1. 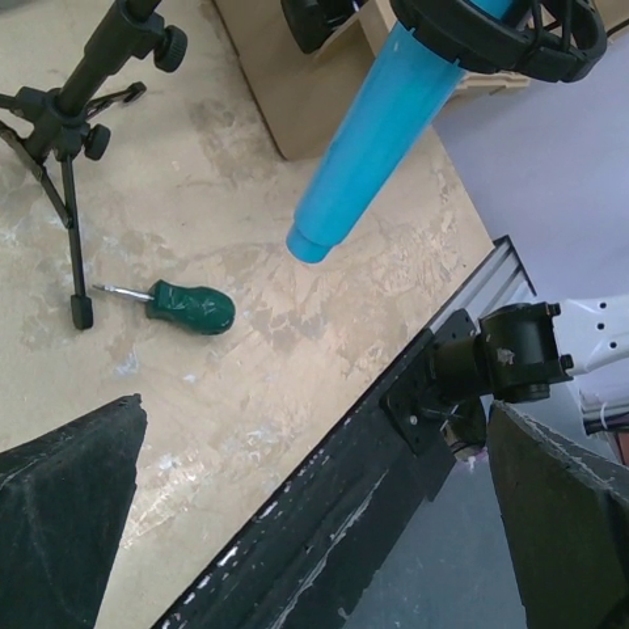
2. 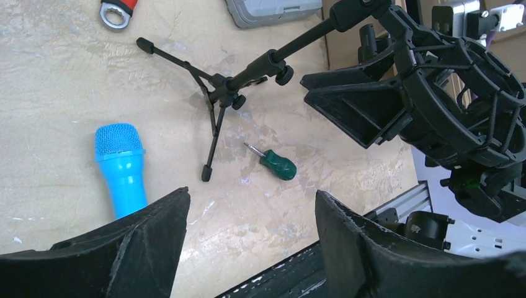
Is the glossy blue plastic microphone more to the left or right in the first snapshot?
Right.

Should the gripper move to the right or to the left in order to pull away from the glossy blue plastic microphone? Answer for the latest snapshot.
Right.

